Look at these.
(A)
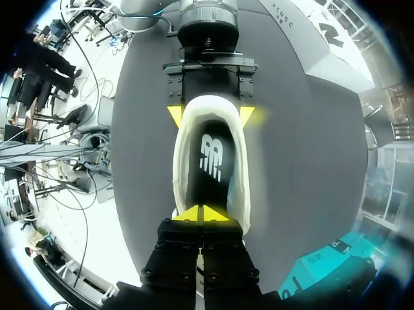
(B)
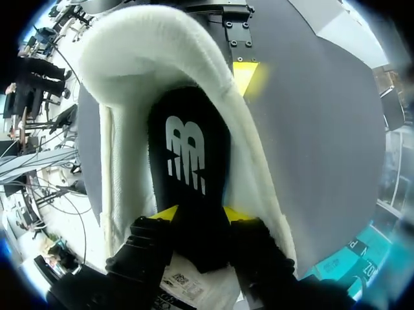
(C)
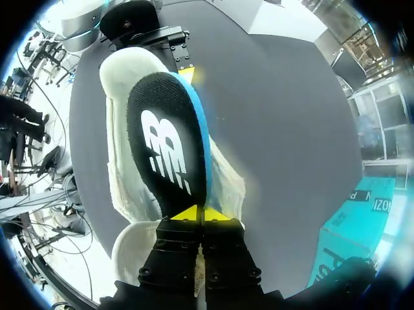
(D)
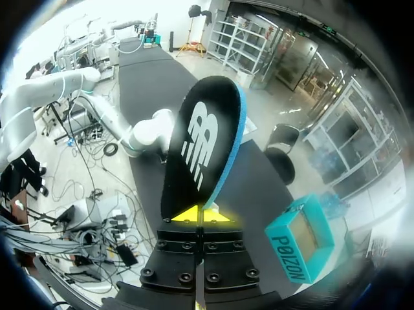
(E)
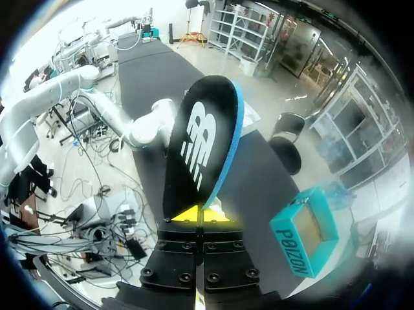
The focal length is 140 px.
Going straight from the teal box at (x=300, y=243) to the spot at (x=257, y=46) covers 150.6 in.
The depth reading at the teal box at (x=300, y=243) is 13.8 in.
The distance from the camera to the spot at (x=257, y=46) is 93.6 in.
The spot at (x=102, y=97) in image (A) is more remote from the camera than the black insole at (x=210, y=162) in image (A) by 20.4 in.
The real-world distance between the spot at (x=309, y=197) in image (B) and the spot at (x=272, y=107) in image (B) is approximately 4.8 in.
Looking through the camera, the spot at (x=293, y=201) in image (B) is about 5.1 in away.
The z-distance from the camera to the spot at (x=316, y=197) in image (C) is 7.1 in.
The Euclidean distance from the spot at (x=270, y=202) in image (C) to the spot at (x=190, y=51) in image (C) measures 10.8 in.
